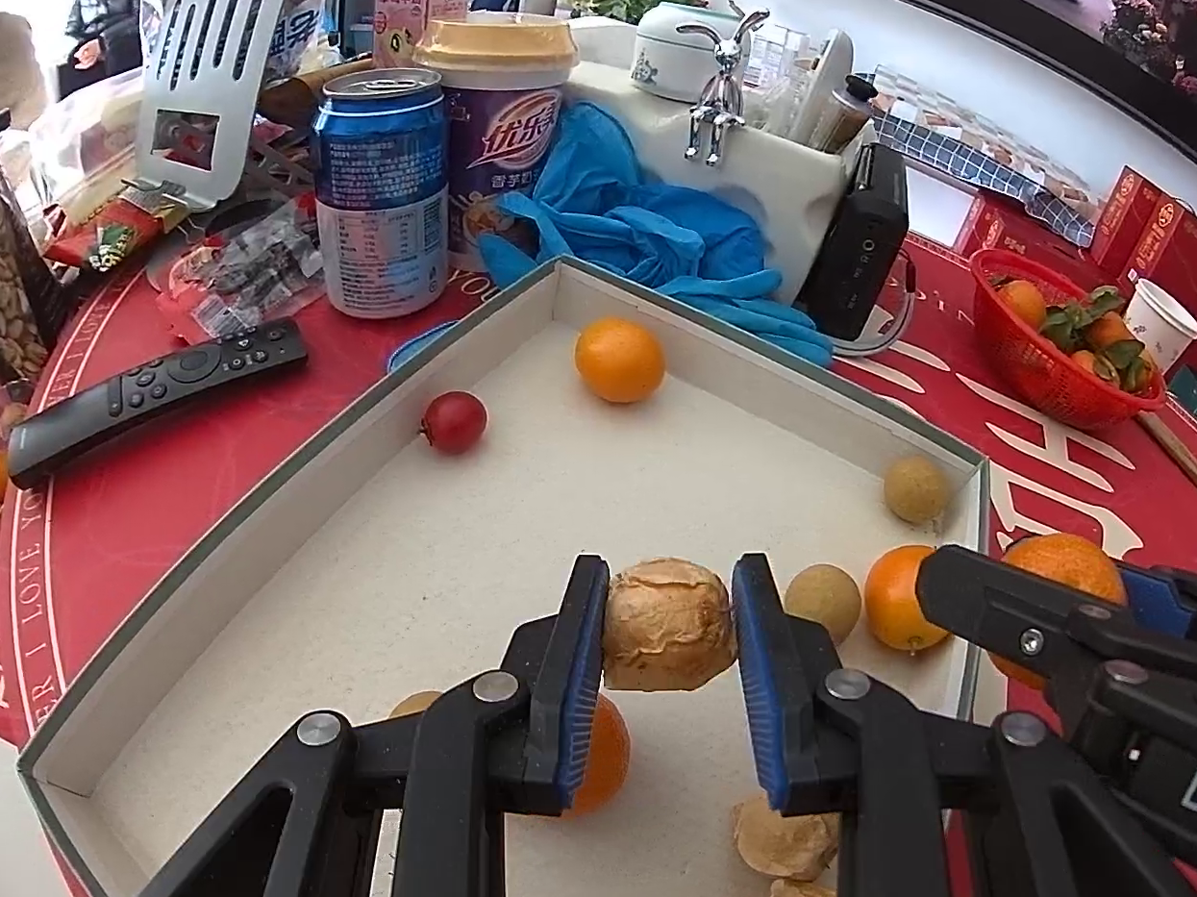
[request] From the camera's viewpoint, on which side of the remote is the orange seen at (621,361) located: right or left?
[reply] right
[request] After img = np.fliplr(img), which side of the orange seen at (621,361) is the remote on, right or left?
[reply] right
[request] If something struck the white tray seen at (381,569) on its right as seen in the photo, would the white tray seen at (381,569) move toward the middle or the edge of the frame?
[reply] the edge
